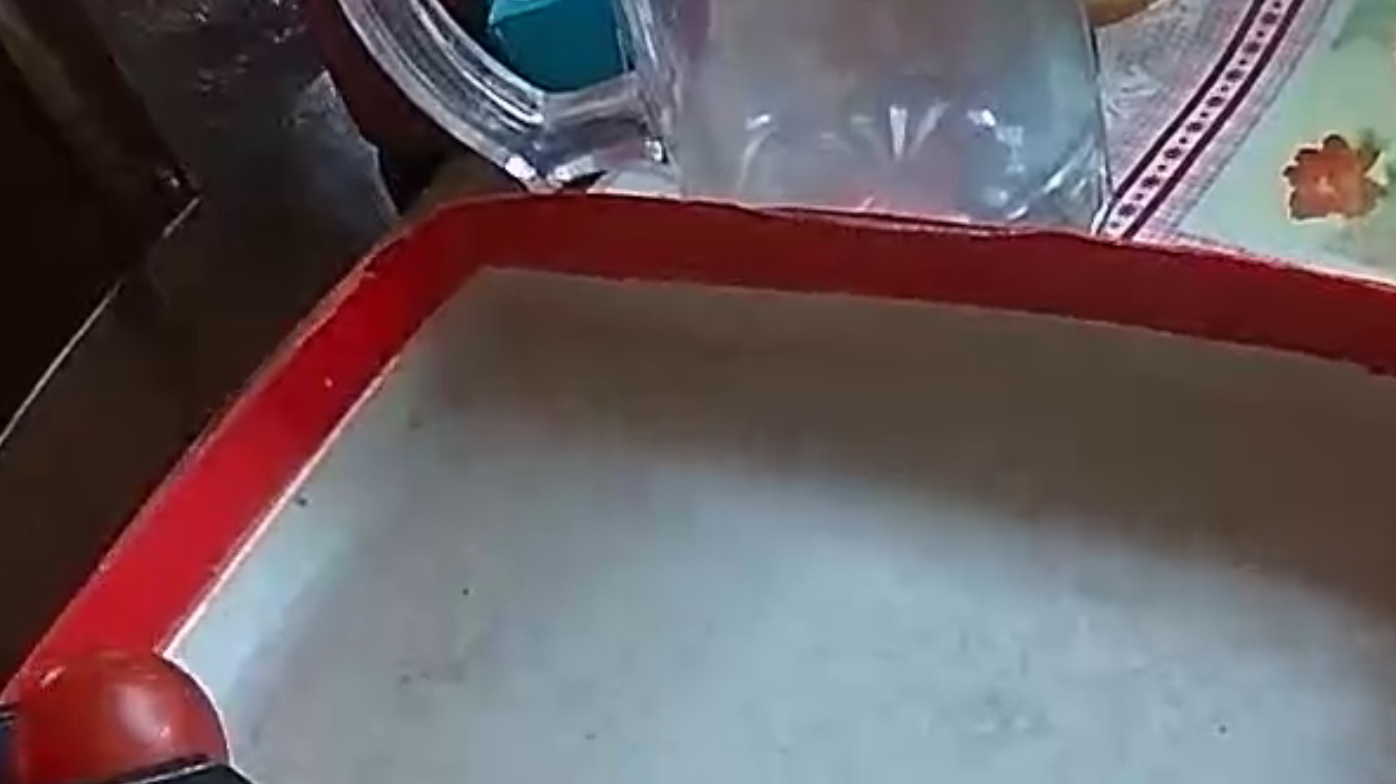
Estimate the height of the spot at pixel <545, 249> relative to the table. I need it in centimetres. 2.5 centimeters.
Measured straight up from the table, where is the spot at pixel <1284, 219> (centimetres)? 0.0 centimeters.
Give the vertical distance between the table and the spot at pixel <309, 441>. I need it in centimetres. 2.2 centimeters.
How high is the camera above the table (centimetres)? 16.3 centimeters.
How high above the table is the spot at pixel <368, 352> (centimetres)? 2.4 centimeters.
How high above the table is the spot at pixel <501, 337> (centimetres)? 1.5 centimeters.
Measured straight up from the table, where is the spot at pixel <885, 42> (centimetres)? 5.1 centimeters.
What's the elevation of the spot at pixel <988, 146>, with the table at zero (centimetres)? 2.8 centimeters.
